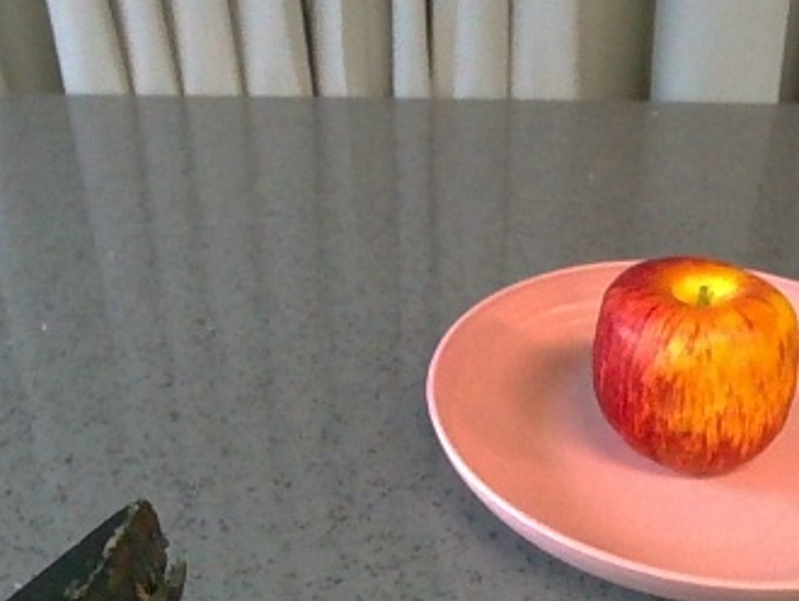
Which border of the image, left or right, is nearer to the apple?
Answer: right
Left or right: which direction should I push the apple to close its gap with the photo's centre line?
Answer: left
